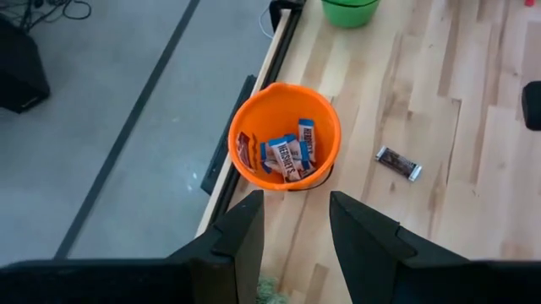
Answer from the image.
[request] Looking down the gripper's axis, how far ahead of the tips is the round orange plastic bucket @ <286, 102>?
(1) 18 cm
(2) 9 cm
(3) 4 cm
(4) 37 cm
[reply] (4)
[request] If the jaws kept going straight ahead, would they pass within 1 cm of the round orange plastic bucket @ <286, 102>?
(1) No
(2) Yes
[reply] (1)
